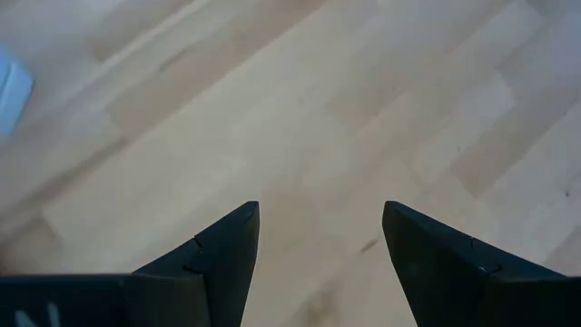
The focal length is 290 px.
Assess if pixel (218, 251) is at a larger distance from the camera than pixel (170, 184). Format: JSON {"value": false}
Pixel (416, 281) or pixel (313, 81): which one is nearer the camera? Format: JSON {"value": "pixel (416, 281)"}
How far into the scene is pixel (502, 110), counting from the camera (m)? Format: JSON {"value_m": 0.336}
